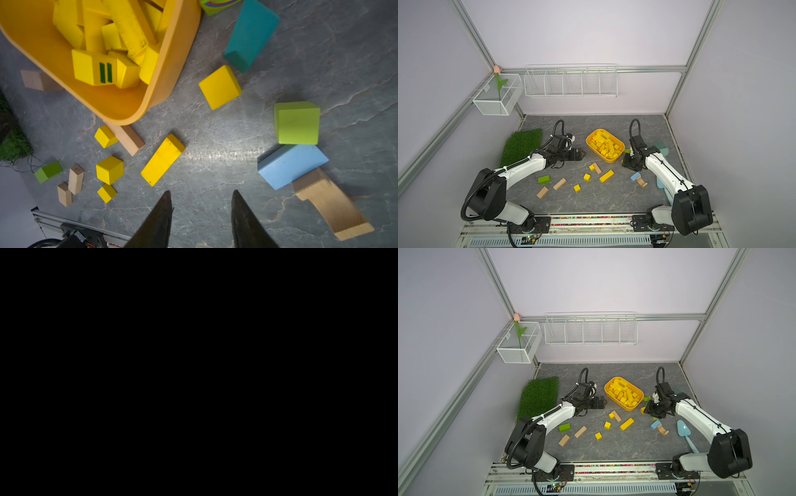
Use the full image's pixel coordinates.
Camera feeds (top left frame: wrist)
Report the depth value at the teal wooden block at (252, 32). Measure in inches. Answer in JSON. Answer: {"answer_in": 4.5}
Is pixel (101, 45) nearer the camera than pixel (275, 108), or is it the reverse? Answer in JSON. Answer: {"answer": "pixel (275, 108)"}
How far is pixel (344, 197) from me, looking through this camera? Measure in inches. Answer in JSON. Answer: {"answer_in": 5.3}
